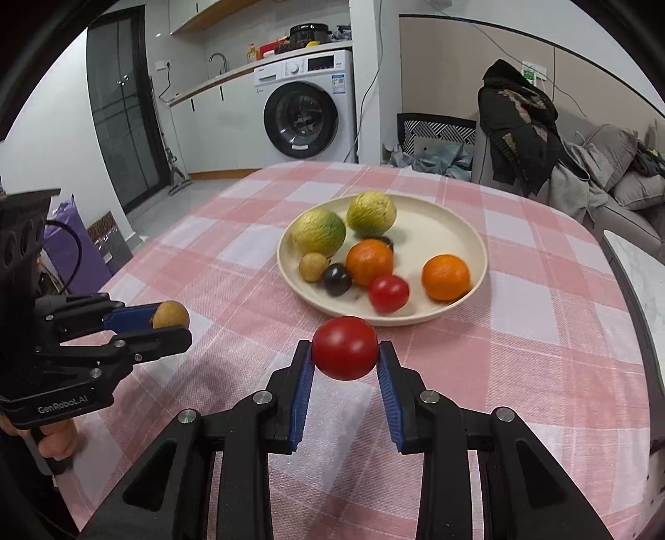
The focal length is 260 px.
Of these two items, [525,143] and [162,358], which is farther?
[525,143]

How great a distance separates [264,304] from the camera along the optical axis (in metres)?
0.222

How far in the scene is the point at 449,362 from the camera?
0.559ft

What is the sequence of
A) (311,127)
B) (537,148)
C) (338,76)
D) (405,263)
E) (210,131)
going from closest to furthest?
(405,263)
(537,148)
(338,76)
(311,127)
(210,131)

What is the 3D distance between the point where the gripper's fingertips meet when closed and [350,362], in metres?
0.018

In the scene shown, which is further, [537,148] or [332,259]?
[537,148]

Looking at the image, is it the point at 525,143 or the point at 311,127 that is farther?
the point at 311,127

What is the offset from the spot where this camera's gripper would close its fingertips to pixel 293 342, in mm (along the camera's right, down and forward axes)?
(-40, 6, 61)

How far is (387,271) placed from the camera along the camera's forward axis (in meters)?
0.212

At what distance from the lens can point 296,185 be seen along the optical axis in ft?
1.367

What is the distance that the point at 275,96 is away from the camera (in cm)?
127.7

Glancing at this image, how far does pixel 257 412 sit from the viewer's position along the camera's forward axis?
0.228 ft

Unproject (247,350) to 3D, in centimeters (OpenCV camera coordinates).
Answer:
(-7.5, 5.0, 18.6)

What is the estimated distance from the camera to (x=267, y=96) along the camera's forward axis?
4.500 ft

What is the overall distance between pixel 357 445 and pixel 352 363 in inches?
2.60

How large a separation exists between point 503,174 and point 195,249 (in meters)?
1.080

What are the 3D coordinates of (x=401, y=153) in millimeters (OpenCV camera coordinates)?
(355, -815, 1385)

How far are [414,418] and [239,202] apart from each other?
16.08 inches

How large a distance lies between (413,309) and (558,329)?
0.154 metres

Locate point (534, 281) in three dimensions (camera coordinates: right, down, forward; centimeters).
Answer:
(21.6, -0.6, 23.0)

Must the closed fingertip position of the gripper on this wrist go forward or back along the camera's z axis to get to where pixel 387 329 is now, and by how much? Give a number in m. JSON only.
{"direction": "forward", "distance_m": 0.066}

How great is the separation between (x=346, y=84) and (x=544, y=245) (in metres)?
1.463

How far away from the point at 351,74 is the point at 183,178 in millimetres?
2073

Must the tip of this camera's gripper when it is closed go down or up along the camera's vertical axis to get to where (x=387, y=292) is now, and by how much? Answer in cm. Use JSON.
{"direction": "up", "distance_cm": 3.2}

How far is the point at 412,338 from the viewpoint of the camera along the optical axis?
0.188 meters

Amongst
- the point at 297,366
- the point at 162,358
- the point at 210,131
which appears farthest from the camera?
the point at 210,131

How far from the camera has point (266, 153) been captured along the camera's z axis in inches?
68.52
